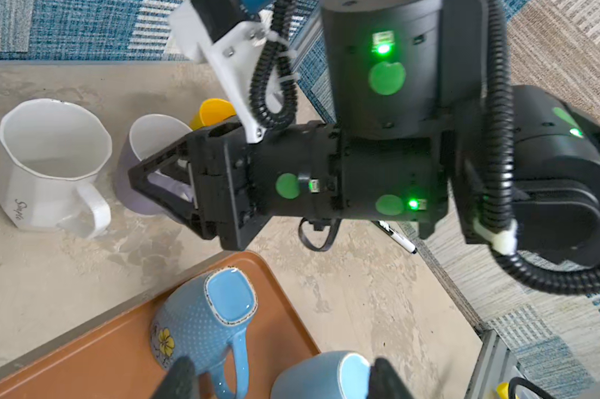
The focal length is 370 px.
A stop to keep the blue mug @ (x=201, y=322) from being dragged toward the gripper should go on which side of the blue mug, right or left, in the camera's view?
Answer: right
Which way should a virtual pan shift the view, left or right, so that the blue mug drifts toward the centre?
Answer: left
